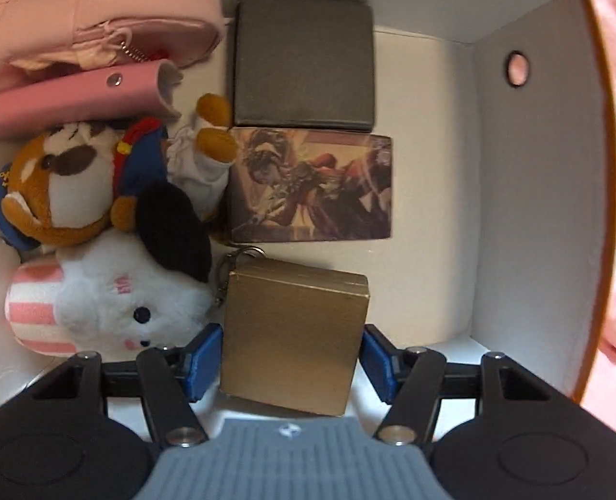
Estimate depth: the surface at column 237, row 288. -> 5.3 in
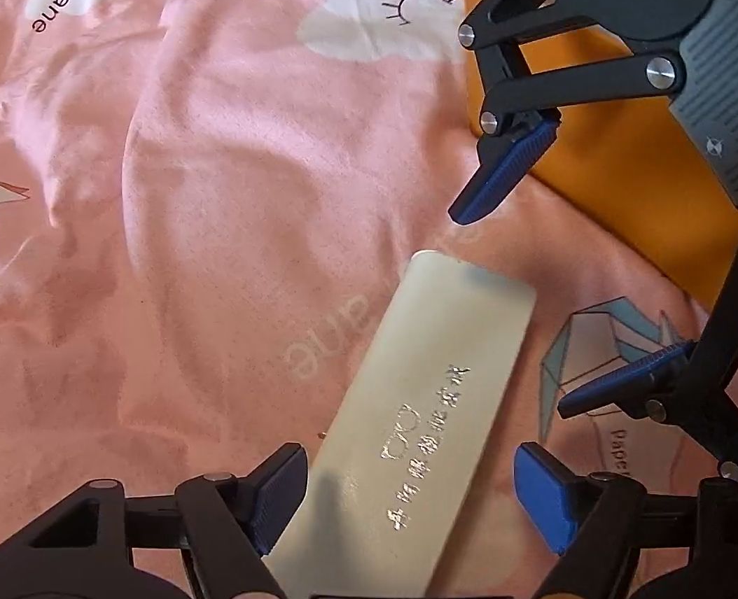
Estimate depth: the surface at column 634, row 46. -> 3.8 in
